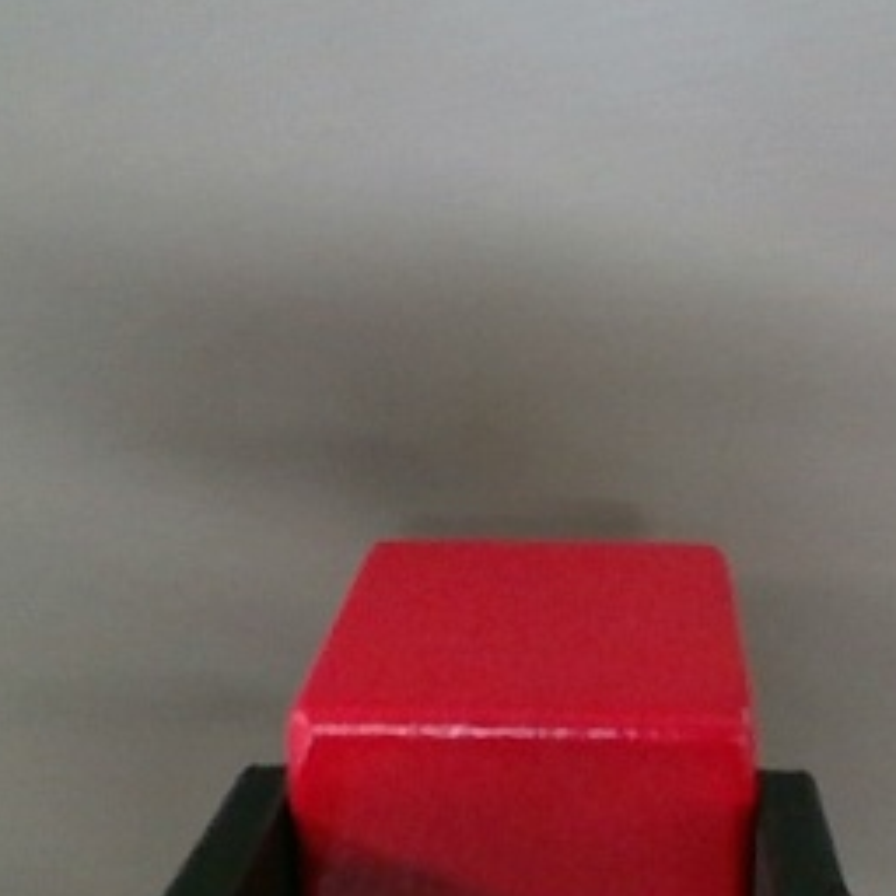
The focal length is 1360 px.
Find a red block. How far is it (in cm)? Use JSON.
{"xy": [523, 715], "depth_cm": 14.2}
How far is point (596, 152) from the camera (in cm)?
21.1
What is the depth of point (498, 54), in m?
0.207
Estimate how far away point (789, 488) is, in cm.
22.1
